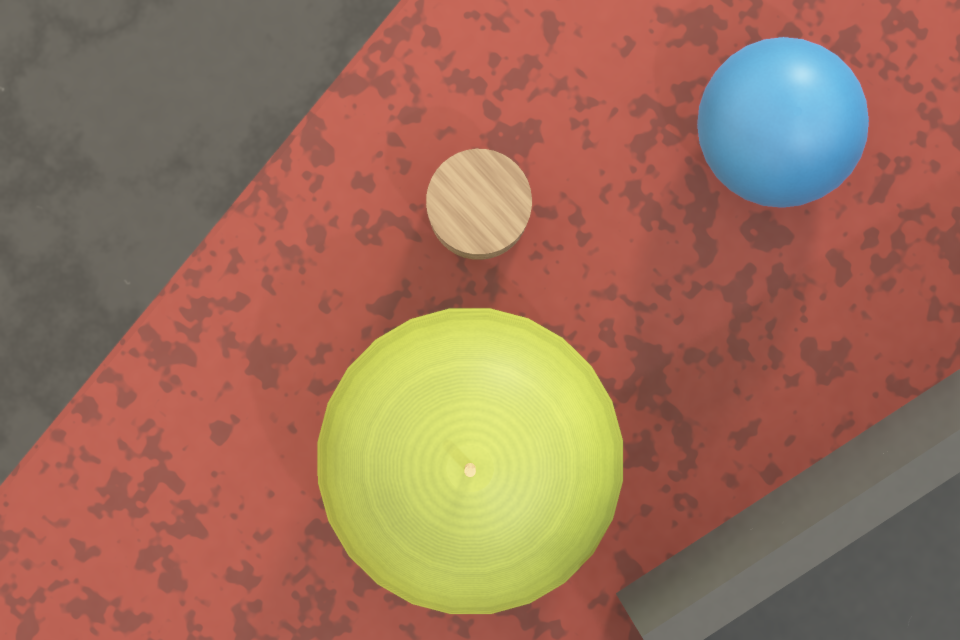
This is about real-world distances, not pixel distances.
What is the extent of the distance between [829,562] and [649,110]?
0.421ft

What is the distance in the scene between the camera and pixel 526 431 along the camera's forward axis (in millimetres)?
416

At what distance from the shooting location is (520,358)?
0.42 meters

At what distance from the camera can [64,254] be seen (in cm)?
118.7

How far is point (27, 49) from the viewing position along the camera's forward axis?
1.19 m

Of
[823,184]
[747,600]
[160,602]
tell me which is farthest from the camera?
[160,602]

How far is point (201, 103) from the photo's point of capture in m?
1.19

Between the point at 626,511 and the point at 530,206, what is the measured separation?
0.285 feet

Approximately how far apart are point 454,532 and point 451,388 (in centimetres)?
3.3

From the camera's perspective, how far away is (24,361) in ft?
3.89

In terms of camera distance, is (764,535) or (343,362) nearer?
(764,535)

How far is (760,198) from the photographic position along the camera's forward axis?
1.501 ft

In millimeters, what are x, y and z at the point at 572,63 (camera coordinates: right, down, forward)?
(25, -68, 485)

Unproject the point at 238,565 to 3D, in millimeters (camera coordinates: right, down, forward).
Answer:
(-64, 65, 482)

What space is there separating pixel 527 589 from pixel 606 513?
0.085 feet

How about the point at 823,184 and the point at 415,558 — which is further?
the point at 823,184

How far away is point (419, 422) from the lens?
1.364 feet

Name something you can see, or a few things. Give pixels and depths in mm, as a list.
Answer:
- ball (783, 122): 442 mm
